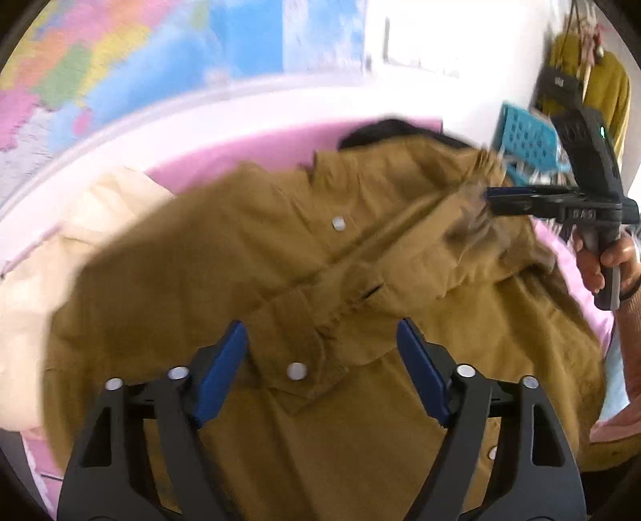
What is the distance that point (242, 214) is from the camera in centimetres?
21.1

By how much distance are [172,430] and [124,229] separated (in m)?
0.225

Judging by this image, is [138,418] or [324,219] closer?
[138,418]

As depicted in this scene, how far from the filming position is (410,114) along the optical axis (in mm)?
419

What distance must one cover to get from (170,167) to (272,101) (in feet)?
0.546

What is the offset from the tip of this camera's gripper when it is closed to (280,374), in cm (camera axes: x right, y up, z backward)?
(-2.9, -4.2, -2.5)

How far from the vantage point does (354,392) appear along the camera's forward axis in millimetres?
155

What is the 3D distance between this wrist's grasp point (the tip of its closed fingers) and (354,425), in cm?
7.9

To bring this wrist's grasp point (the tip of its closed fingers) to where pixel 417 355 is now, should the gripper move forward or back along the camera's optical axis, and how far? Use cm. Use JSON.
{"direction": "back", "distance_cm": 4.7}

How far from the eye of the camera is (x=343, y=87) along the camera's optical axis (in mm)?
321

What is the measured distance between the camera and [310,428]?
0.137 meters

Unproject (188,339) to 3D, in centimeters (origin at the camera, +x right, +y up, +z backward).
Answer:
(-9.9, -5.7, -15.7)

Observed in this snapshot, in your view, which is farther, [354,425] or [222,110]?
[222,110]

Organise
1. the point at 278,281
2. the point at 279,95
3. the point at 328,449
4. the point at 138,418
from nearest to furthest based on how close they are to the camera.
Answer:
the point at 138,418 → the point at 328,449 → the point at 278,281 → the point at 279,95

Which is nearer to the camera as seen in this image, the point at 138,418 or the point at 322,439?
the point at 138,418

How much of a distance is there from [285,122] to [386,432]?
0.390m

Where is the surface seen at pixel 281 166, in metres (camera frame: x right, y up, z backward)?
(-0.064, 0.146, -0.359)

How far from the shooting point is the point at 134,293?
6.14 inches

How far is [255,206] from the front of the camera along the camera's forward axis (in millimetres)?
217

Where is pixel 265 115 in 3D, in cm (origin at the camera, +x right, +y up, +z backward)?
(-8.1, 20.7, -30.2)

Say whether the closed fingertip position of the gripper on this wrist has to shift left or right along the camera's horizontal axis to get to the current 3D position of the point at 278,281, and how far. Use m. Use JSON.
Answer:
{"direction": "left", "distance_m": 0.035}

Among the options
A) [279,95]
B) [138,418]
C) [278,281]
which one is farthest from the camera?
[279,95]

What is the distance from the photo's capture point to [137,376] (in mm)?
129

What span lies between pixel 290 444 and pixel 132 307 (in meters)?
0.155

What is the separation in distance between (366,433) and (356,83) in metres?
0.445

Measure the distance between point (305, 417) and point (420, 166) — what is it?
0.307m

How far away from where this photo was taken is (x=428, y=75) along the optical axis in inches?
14.06
